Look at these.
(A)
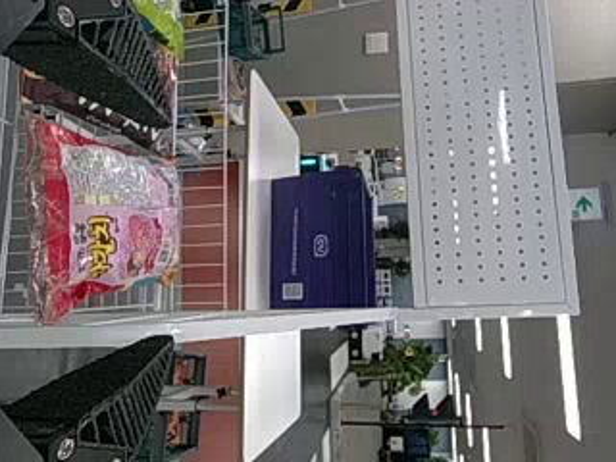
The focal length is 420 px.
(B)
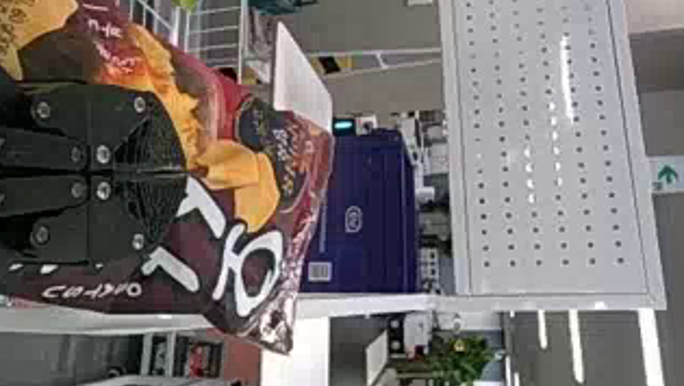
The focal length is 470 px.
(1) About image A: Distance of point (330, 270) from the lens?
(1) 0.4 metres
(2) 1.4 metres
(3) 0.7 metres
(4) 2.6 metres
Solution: 2
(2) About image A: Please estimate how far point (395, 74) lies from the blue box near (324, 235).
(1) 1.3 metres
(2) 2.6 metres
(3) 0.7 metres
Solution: 1
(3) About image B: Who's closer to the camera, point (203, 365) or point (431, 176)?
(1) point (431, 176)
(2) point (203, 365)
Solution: 2
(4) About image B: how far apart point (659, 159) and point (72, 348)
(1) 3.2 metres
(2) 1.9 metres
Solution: 1
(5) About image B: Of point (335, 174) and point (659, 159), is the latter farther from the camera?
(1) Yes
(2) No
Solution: 1
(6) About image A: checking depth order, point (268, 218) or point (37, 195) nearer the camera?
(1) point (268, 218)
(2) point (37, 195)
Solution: 2
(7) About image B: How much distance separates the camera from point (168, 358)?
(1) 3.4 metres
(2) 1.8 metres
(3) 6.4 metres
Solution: 2
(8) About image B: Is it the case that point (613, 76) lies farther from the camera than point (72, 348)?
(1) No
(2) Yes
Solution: 1
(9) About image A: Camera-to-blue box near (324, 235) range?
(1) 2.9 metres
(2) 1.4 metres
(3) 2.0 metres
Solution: 2
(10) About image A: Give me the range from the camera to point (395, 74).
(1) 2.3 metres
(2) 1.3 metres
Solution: 1
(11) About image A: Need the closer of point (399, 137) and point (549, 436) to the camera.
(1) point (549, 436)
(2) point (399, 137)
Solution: 2
